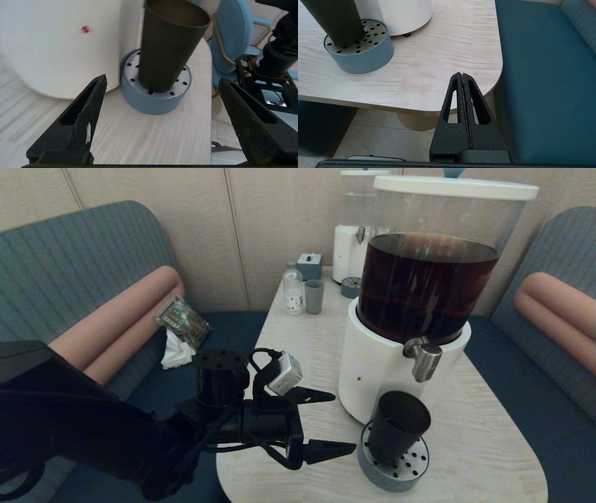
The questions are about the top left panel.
- I'm trying to figure out if the round grey-blue drip tray at (151, 102) or the matte black cup at (170, 44) is closer to the camera. Which?
- the matte black cup
- How far is point (97, 10) from where the picture was taken (centimetres)?
- about 15.5 cm
- What distance separates point (9, 128) from the camera (centimetres)?
- about 21.3 cm
